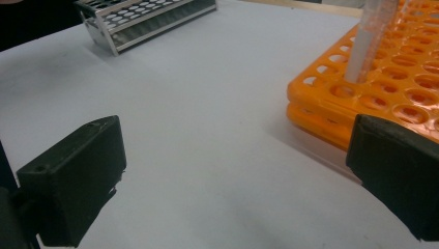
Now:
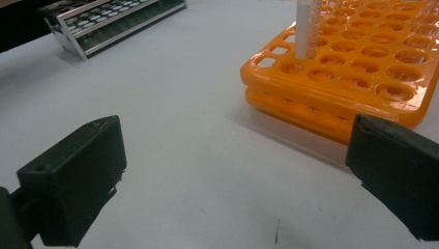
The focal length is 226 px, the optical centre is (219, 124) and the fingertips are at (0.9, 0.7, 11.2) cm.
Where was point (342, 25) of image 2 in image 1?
[392, 49]
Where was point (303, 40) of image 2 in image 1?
[357, 64]
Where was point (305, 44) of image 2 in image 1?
[359, 68]
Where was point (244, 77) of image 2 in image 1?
[290, 93]
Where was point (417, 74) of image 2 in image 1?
out of view
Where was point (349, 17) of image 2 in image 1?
[400, 41]
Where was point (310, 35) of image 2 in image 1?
[366, 61]
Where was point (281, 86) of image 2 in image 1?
[324, 106]
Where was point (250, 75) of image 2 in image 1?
[295, 91]
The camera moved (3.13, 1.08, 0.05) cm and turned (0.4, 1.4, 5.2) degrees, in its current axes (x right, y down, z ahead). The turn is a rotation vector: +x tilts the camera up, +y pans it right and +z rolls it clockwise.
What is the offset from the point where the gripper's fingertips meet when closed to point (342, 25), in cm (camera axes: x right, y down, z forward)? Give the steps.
Same point in image 1: (392, 49)
Lens distortion: small
Without the rotation = (392, 49) rotated by (-0.4, -1.4, -5.2) degrees = (376, 37)
Shift in x = 376 - 342 = 34 px
Pixels from centre = 376 - 219 = 157 px
Depth = (focal length · move right - pixels from centre · move ahead) / shift = (226 · 3.13 - 157 · 0.05) / 34 = (707.38 - 7.85) / 34 = 699.53 / 34 = 20.6 cm
Right of the camera = (x - centre x) · depth / focal length = (342 - 219) · 20.6 / 226 = 11.2 cm
Down from the camera = (y - centre y) · depth / focal length = (25 - 124) · 20.6 / 226 = -9.0 cm
From the fingertips = (right, down, depth) - fingertips = (11.2, -9.0, 20.6) - (0.9, 0.7, 11.2) = (10.3, -9.7, 9.4) cm
Between the fingers? no
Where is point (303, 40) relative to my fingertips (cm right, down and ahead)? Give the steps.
Same point in image 1: (357, 64)
Lens distortion: small
Without the rotation = (357, 64) rotated by (-0.4, -1.4, -5.2) degrees = (343, 55)
Shift in x = 343 - 303 = 40 px
Pixels from centre = 343 - 219 = 124 px
Depth = (focal length · move right - pixels from centre · move ahead) / shift = (226 · 3.13 - 124 · 0.05) / 40 = (707.38 - 6.2) / 40 = 701.18 / 40 = 17.5 cm
Right of the camera = (x - centre x) · depth / focal length = (303 - 219) · 17.5 / 226 = 6.5 cm
Down from the camera = (y - centre y) · depth / focal length = (40 - 124) · 17.5 / 226 = -6.5 cm
From the fingertips = (right, down, depth) - fingertips = (6.5, -6.5, 17.5) - (0.9, 0.7, 11.2) = (5.6, -7.2, 6.3) cm
Between the fingers? no
